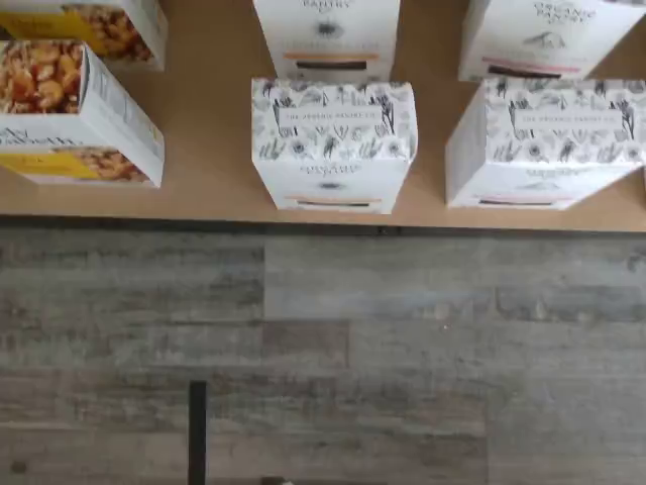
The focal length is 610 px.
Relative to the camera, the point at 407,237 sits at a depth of 70.3 centimeters.
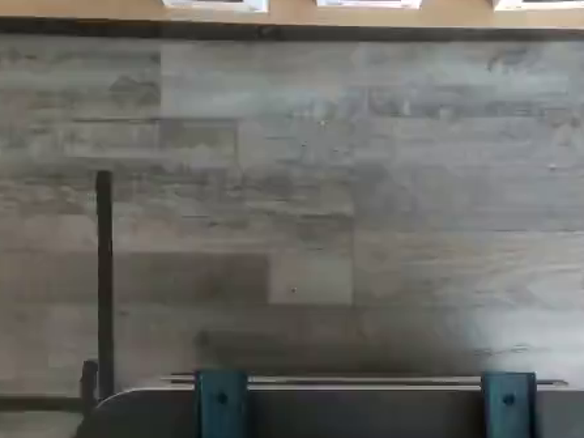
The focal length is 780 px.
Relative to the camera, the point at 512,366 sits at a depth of 96.7 centimeters.
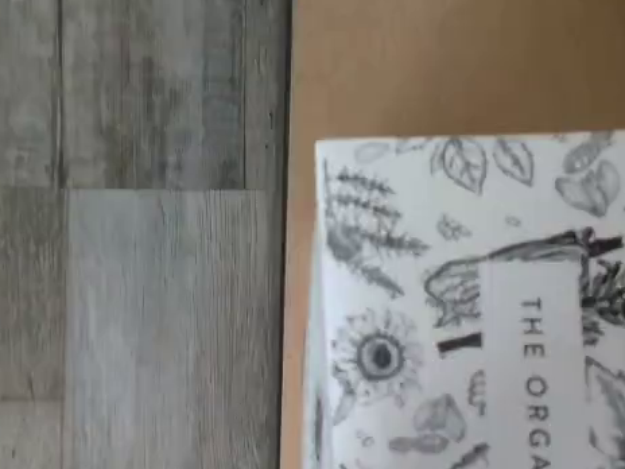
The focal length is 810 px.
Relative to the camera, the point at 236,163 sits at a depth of 38.5 centimeters.
